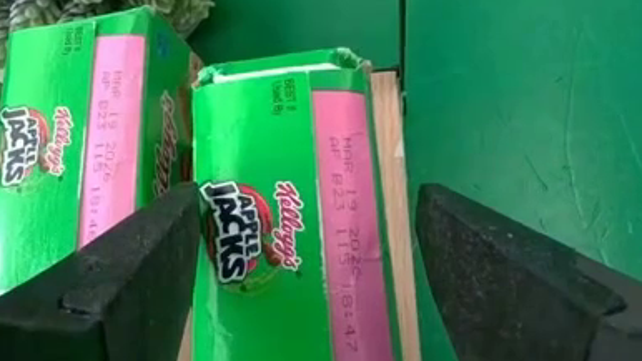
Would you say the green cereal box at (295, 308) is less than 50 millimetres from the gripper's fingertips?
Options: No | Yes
Yes
